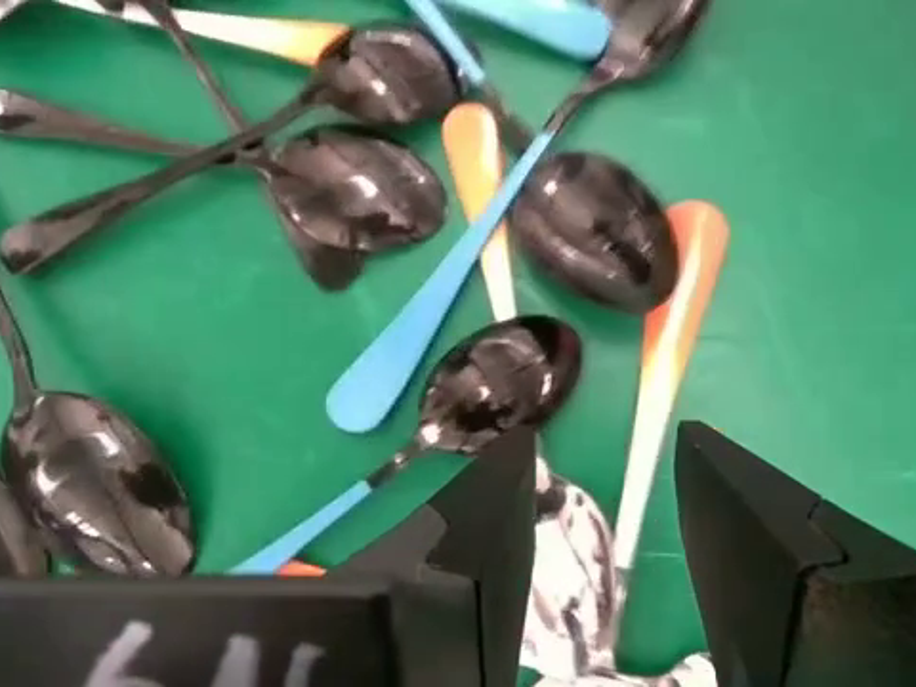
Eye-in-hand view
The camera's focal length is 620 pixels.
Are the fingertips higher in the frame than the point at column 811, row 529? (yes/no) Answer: Yes
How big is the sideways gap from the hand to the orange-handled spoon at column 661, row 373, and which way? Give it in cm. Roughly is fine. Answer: 3 centimeters to the right
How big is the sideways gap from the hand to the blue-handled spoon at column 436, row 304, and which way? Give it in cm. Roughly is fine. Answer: 4 centimeters to the left
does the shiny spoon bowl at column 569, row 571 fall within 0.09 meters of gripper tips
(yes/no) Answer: Yes
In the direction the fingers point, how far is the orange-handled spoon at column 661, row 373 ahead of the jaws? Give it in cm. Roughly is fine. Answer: 8 centimeters
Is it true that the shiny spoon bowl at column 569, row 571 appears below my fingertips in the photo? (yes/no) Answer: Yes
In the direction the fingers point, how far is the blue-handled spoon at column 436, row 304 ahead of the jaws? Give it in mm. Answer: 93 millimeters
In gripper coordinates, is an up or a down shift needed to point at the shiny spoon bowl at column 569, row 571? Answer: Down
